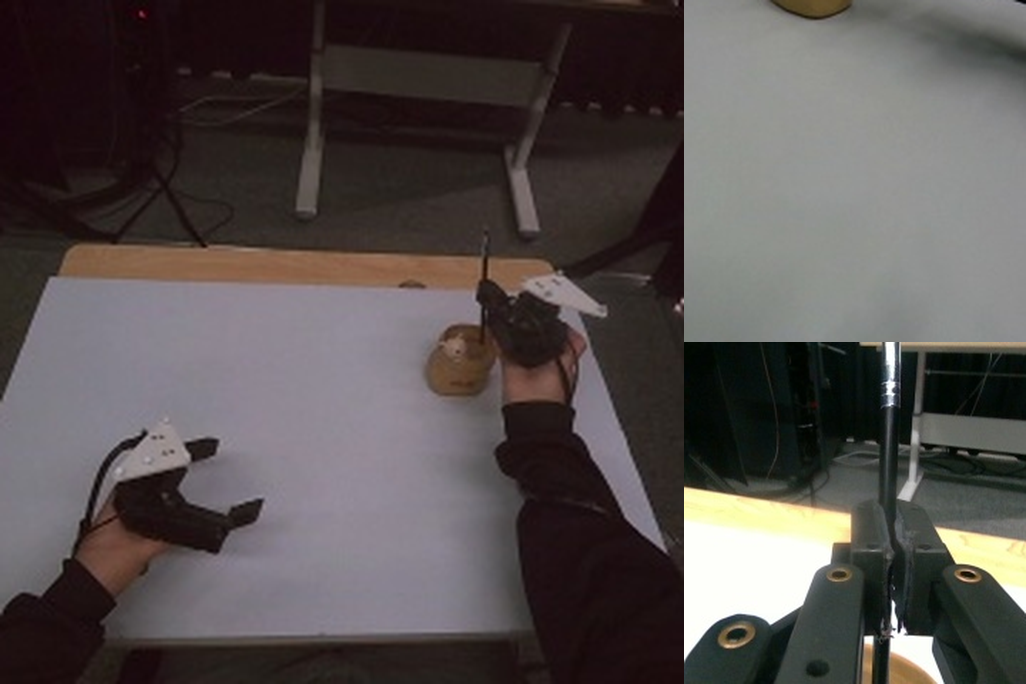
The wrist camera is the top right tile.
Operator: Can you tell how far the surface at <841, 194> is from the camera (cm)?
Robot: 21.9 cm
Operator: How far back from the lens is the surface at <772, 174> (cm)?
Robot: 21.7 cm
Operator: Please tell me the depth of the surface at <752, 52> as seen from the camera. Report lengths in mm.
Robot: 304 mm
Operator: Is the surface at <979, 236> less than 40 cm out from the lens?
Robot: yes
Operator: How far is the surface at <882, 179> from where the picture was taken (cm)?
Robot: 23.6 cm
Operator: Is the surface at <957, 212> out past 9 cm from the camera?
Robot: yes
